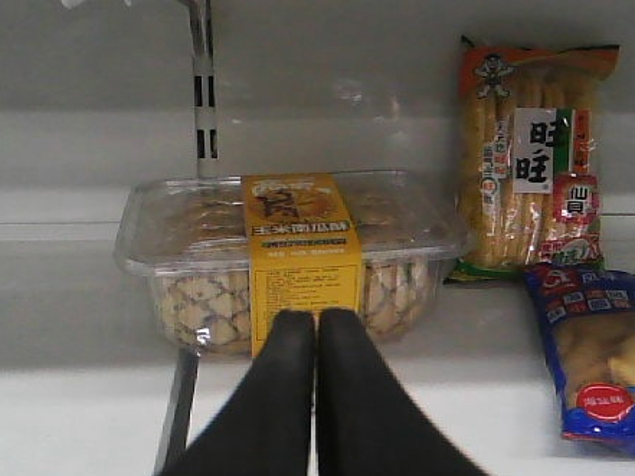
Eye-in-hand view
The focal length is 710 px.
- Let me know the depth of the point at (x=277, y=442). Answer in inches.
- 3.1 inches
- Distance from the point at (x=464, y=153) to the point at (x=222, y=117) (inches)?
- 8.5 inches
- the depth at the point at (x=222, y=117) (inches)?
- 24.8 inches
